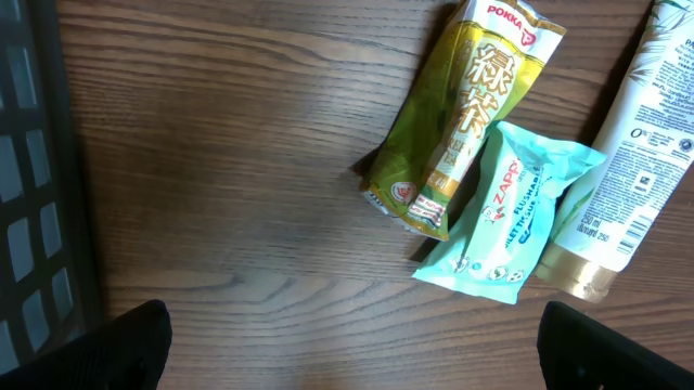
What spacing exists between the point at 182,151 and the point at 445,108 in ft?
0.527

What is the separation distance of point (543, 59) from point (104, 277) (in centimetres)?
30.3

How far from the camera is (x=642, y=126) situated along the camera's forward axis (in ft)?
0.699

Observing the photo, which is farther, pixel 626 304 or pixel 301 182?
pixel 626 304

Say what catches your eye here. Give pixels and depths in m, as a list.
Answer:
- teal packet [510, 211]: 0.218 m
- green-gold pouch [466, 120]: 0.172 m

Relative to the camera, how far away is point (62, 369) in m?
0.061

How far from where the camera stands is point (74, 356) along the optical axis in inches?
2.54

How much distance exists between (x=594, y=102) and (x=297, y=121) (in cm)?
20.2

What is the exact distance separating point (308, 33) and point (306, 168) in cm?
8.2

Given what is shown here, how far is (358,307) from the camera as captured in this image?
0.874 feet

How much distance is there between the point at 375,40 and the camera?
21.4 centimetres

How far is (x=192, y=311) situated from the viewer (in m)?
0.254

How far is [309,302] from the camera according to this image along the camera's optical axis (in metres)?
0.261

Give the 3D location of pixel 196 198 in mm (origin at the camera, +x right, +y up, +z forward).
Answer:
(-100, -2, 231)

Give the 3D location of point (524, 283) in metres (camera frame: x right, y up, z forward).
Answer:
(0.125, -0.062, 0.249)

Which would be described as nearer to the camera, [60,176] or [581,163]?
[60,176]

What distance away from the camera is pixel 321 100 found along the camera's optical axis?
0.724ft

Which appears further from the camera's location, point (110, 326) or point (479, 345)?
point (479, 345)
